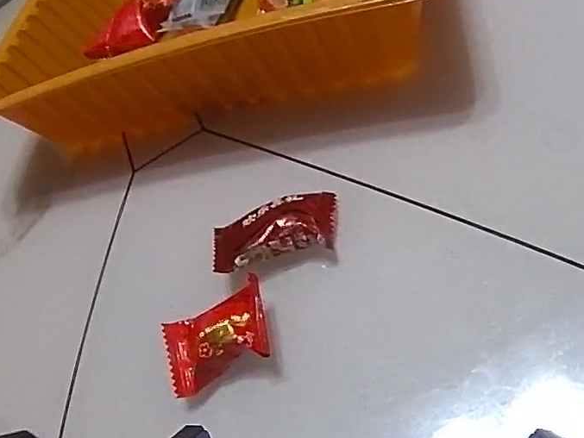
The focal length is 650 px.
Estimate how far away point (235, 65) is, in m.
0.30
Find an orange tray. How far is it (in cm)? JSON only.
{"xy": [348, 43], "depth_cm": 28.6}
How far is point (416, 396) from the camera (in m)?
0.23
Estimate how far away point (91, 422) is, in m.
0.26
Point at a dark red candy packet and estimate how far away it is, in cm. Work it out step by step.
Position in the image: (295, 222)
Endpoints: (214, 244), (336, 216)
Apparent size = √((336 − 214)² + (244 − 216)²) = 125 px
Physical size ≈ 5.5 cm
Distance from the camera = focal length × physical size ÷ apparent size = 650 × 5.5 ÷ 125 = 28.6 cm
